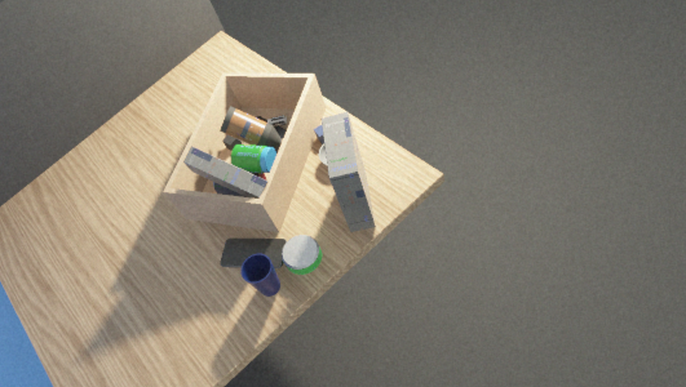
how far is the phone at <249, 247> from the box at <348, 172> in real life
(A) 53 centimeters
(B) 33 centimeters
B
Range to the phone at <249, 247>?
(A) 217 centimeters
(B) 693 centimeters
(C) 122 centimeters
(D) 388 centimeters
C
how far apart point <283, 133> and point <658, 90>
(A) 219 centimeters
(B) 111 centimeters
(C) 79 centimeters
(D) 156 centimeters
D
From this vantage point, how far off is the box at <348, 172>?
(A) 487 centimeters
(B) 103 centimeters
(C) 224 centimeters
B
How far from the camera would you say point <283, 133> is?
(A) 139 centimeters
(B) 302 centimeters
A
Taking depth into account, what's the distance between point <406, 27> and point <257, 123>?
(A) 723 centimeters
(B) 161 centimeters
(C) 341 centimeters
(D) 76 centimeters
B
I'm checking: point <287, 115> further than 60 centimeters from the camera?
(A) Yes
(B) No
A
Out of point <560, 234> and point <406, 27>, which is closer in?
(A) point <560, 234>
(B) point <406, 27>
A
